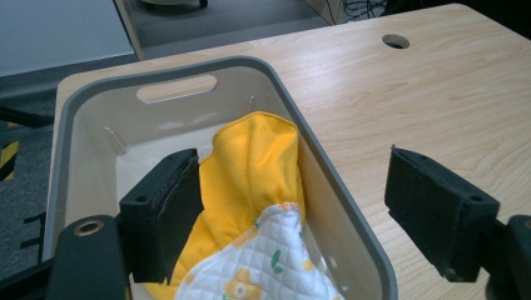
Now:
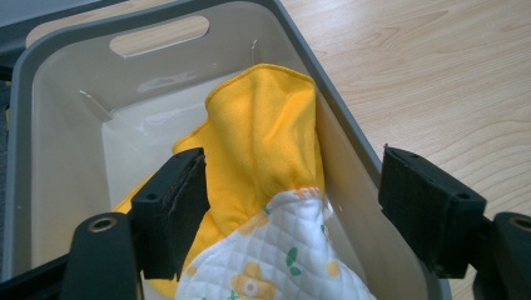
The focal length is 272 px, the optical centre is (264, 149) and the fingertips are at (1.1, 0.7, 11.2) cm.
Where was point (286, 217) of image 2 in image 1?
[272, 226]
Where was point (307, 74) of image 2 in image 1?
[292, 121]
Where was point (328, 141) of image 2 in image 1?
[308, 176]
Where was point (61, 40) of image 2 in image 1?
[102, 87]
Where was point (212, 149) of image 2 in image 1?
[213, 177]
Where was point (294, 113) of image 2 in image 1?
[281, 148]
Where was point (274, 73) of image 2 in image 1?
[267, 118]
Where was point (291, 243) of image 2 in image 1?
[275, 247]
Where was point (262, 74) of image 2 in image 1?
[258, 119]
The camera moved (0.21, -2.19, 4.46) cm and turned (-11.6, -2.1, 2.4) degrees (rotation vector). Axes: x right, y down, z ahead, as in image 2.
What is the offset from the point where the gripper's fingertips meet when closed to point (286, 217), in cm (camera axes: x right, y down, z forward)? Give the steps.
Match in image 1: (272, 226)
Lens distortion: small
Without the rotation = (272, 226) rotated by (11.6, 2.1, -2.4) degrees = (284, 169)
Shift in y = 169 - 217 = -48 px
Pixels from centre = 169 - 149 = 20 px
Depth = (focal length · move down - pixels from centre · move ahead) / shift = (272 · (-2.19) - 20 · 4.46) / (-48) = (-595.68 - 89.2) / (-48) = -684.88 / (-48) = 14.3 cm
Right of the camera = (x - centre x) · depth / focal length = (286 - 264) · 14.3 / 272 = 1.2 cm
Down from the camera = (y - centre y) · depth / focal length = (217 - 149) · 14.3 / 272 = 3.6 cm
Offset = (right, down, depth) - fingertips = (1.2, 3.6, 14.3) - (1.1, 0.7, 11.2) = (0.1, 2.9, 3.1) cm
Between the fingers? no
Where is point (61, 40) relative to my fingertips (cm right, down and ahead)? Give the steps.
Match in image 1: (102, 87)
Lens distortion: small
Without the rotation = (102, 87) rotated by (11.6, 2.1, -2.4) degrees = (101, 35)
Shift in x = 101 - 61 = 40 px
Pixels from centre = 101 - 264 = -163 px
Depth = (focal length · move right - pixels from centre · move ahead) / shift = (272 · 0.21 - (-163) · 4.46) / 40 = (57.12 - (-726.98)) / 40 = 784.1 / 40 = 19.6 cm
Right of the camera ≈ -14.8 cm
Down from the camera ≈ -8.0 cm
Offset = (right, down, depth) - fingertips = (-14.8, -8.0, 19.6) - (1.1, 0.7, 11.2) = (-15.9, -8.7, 8.4) cm
Between the fingers? no
